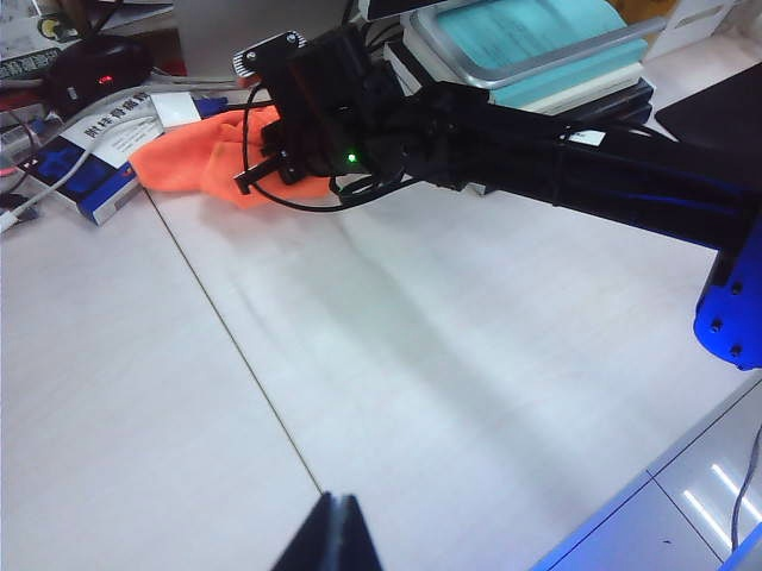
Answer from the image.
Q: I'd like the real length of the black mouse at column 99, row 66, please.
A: 10.9cm.
